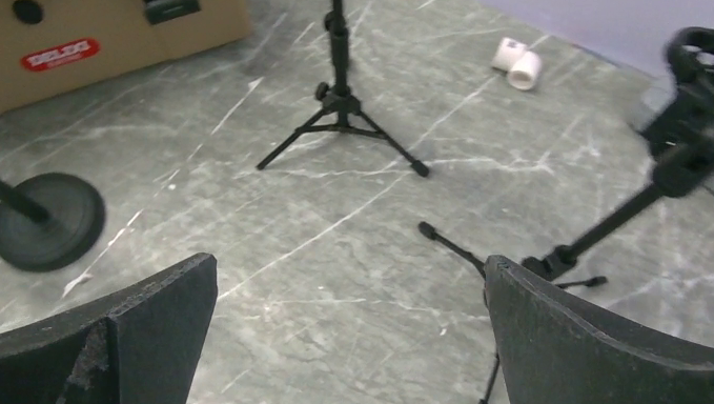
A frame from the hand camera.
The front-to-back separation from the surface at (180, 301) back to the surface at (711, 304) is thirty-four centimetres.
Of the surface at (535, 157) and the surface at (358, 319), the camera is farther from the surface at (535, 157).
In camera coordinates, the surface at (511, 241) has a depth of forty-nine centimetres.
Between the surface at (180, 301) and the surface at (599, 302), the distance is forty-six centimetres.
Seen from the camera, the surface at (613, 242) lies at a depth of forty-nine centimetres.
The surface at (599, 302) appears at a camera distance of forty-six centimetres.
The actual distance between the surface at (613, 242) and the surface at (535, 157) is close to thirteen centimetres.
